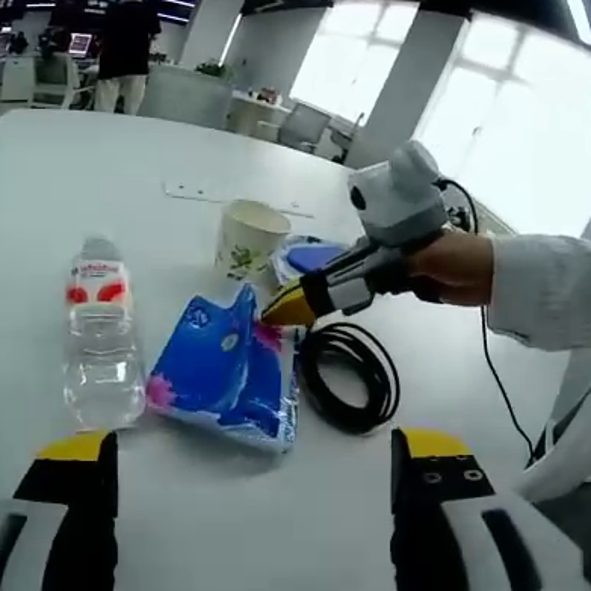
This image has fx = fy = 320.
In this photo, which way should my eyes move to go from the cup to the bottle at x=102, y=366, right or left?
left
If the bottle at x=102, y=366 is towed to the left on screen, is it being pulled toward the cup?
no
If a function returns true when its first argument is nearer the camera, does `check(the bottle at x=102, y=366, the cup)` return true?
yes
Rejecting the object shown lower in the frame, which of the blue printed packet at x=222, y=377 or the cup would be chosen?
the cup
